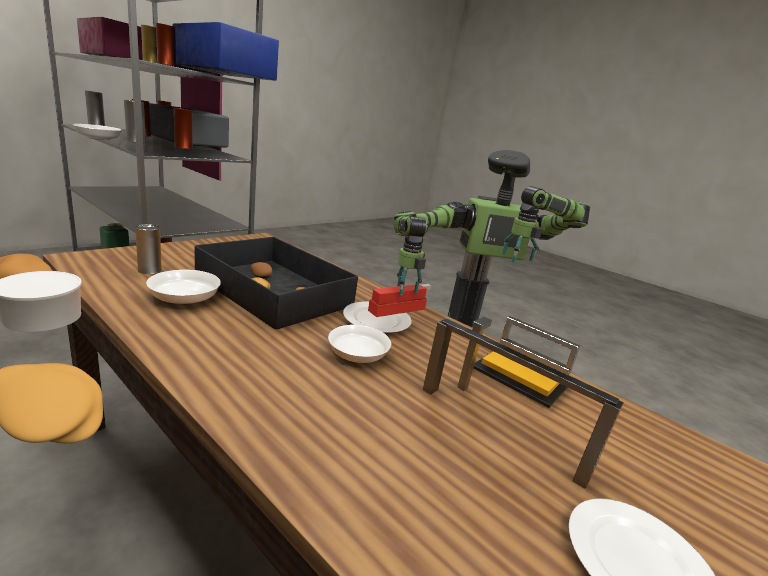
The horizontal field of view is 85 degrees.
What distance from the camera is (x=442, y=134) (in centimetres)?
781.5

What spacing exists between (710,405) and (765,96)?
4.21m

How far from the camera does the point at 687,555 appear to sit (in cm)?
80.1

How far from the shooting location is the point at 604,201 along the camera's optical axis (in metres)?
6.26

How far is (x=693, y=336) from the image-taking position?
4.34 m

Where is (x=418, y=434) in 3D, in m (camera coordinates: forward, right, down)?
(1.026, 0.085, 0.359)

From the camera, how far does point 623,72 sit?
19.076 feet

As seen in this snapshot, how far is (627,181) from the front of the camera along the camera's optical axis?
601.9 cm

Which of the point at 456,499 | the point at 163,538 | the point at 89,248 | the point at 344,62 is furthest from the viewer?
the point at 344,62

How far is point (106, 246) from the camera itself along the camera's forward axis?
117.75 inches

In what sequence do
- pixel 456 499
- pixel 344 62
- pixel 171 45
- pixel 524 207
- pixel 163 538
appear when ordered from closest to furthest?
pixel 456 499, pixel 524 207, pixel 163 538, pixel 171 45, pixel 344 62

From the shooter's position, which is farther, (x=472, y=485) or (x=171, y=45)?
(x=171, y=45)

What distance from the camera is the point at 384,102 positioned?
648.8 centimetres

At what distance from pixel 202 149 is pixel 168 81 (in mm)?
1854

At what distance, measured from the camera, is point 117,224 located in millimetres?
3315

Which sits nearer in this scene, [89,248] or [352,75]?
[89,248]

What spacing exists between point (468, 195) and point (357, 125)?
253.7 centimetres

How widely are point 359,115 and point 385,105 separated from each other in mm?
584

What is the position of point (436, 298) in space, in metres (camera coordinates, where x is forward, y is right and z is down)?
(4.222, 0.530, 0.106)

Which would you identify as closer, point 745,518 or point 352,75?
point 745,518

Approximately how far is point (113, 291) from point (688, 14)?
7.01 metres

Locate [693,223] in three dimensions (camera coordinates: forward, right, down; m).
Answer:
(5.612, 4.150, -0.865)

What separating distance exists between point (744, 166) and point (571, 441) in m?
6.01
